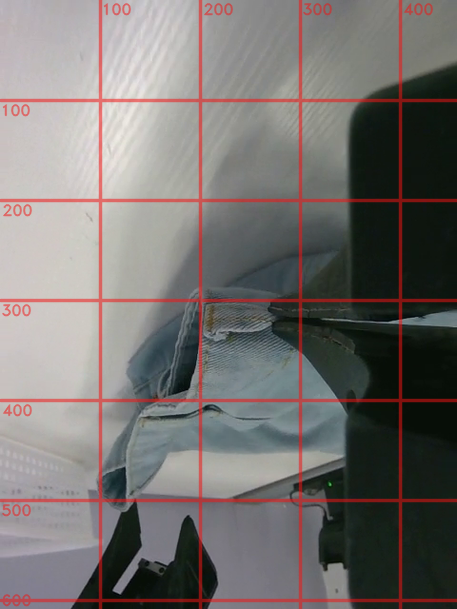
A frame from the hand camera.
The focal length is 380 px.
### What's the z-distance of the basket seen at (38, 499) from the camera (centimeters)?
Depth: 45.5 cm.

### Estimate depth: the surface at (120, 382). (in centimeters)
35.4 cm, roughly.

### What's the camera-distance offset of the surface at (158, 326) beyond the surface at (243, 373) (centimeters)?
Roughly 11.0 cm farther from the camera.

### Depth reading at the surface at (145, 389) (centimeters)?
31.4 cm from the camera.

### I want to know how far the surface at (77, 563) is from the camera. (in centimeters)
Maybe 67.4 cm.

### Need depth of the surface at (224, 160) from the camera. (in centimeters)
Looks like 17.6 cm.

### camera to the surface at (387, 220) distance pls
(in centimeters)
Its depth is about 3.1 cm.

